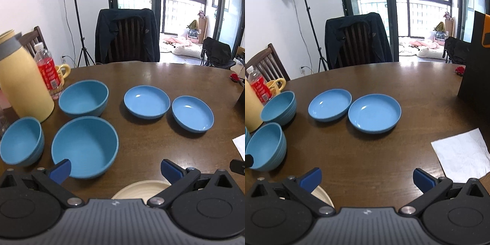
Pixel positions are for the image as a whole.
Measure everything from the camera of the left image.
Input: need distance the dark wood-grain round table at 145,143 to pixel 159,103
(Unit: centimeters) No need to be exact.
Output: approx 15 centimeters
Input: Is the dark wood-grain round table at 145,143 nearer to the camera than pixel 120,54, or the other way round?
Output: The dark wood-grain round table at 145,143, by the look of it.
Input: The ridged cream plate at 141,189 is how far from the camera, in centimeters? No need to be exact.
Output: Estimated at 27 centimeters.
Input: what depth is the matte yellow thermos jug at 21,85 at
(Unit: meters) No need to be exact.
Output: 0.31 meters, roughly.
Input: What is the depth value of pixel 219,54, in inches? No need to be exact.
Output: 60 inches from the camera.
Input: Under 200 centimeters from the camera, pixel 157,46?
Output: Yes.
